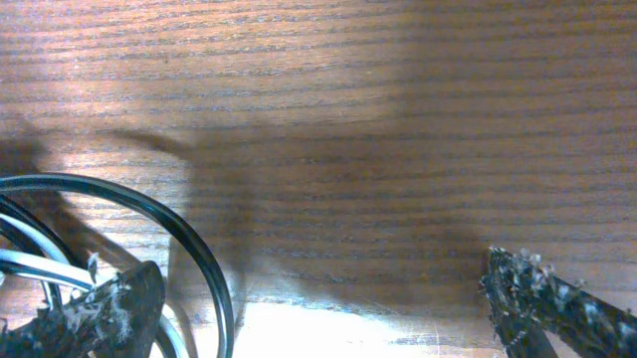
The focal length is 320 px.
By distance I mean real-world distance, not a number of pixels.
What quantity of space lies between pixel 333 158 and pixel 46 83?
93 mm

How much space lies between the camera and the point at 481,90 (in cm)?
9.2

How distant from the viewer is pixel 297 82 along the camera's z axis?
9.5cm

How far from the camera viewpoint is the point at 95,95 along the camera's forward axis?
0.326ft

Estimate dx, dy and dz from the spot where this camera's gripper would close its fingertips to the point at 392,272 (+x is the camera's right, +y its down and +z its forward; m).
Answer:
(0.024, -0.006, 0.003)

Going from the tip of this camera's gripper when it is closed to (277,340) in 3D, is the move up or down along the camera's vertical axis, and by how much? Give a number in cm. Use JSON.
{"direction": "down", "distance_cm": 1.7}

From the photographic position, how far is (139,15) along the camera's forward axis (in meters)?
0.096

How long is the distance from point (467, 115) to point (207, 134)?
7.7 cm

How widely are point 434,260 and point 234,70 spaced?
0.083 meters

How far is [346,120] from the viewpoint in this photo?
0.313 ft

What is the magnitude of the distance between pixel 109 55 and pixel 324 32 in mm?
66

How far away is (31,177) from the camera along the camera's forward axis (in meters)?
0.099

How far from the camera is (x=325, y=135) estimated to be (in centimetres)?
9.6

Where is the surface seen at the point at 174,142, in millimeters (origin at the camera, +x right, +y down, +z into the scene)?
(-43, -11, 99)

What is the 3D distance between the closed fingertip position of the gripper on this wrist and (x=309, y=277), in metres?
0.007

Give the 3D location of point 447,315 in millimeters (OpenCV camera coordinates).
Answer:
(40, 42, 98)

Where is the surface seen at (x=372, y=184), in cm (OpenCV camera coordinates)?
(1.7, 0.2, 9.6)

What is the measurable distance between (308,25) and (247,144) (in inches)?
1.54

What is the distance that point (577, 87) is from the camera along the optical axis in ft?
0.296

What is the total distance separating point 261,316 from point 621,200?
0.112 m

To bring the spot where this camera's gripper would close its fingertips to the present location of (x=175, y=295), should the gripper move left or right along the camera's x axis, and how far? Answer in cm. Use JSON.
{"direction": "left", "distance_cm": 4.5}

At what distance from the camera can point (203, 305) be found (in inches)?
4.06
